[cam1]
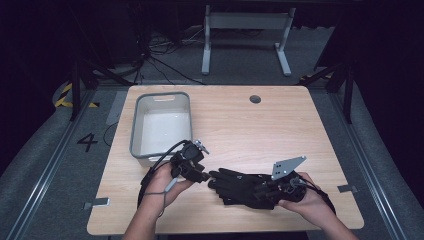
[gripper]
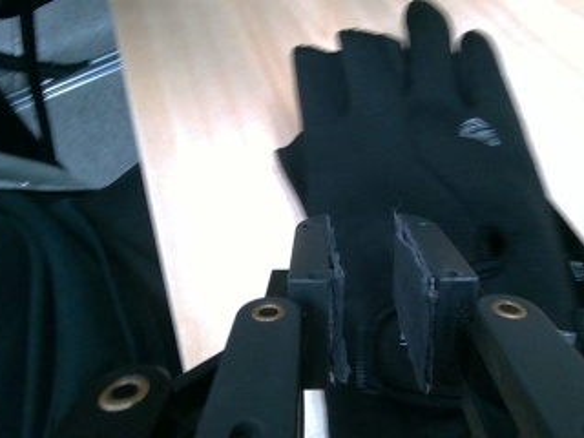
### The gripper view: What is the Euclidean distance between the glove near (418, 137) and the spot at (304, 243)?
Approx. 104 mm

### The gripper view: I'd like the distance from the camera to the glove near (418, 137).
Approx. 168 mm

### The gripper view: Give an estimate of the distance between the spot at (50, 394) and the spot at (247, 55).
Approx. 205 mm

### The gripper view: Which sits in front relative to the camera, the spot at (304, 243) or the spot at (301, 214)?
The spot at (304, 243)

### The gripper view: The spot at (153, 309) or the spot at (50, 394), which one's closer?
The spot at (50, 394)

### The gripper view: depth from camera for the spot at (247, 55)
Approx. 241 mm

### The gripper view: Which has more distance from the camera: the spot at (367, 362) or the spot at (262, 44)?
The spot at (262, 44)

